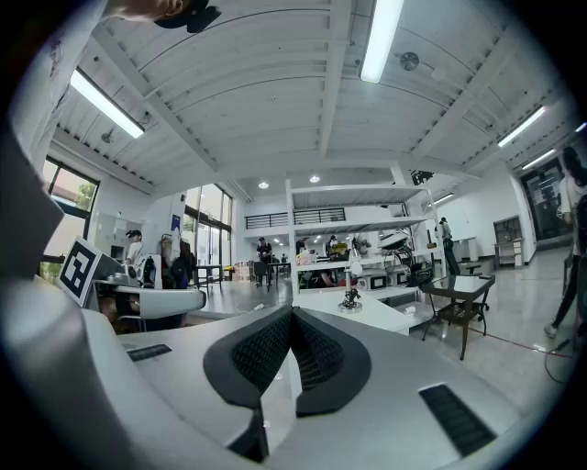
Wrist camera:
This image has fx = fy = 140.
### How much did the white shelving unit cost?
The photo can't tell us what the shelving unit cost.

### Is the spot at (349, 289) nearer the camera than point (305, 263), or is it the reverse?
the spot at (349, 289)

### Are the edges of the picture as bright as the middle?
No, the corners fade to black around a rounded, wide-angle view.

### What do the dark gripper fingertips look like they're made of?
Black rubber or plastic

